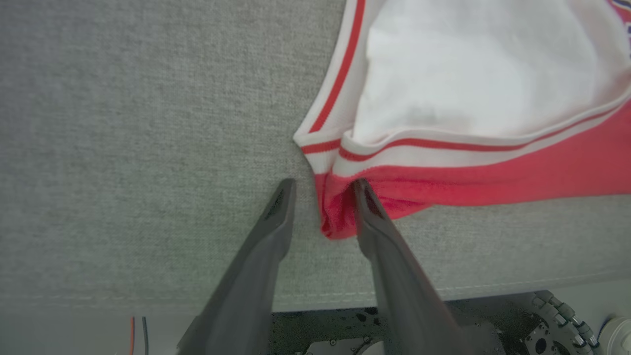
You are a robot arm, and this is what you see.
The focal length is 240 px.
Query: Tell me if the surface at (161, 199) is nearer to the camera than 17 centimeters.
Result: Yes
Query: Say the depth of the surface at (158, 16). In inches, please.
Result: 3.3 inches
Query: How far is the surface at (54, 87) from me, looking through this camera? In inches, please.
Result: 3.2 inches
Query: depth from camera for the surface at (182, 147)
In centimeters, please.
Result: 9.0 centimeters
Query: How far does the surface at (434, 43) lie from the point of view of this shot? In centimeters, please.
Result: 9.9 centimeters
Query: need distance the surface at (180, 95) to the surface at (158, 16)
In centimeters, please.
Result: 3.0 centimeters
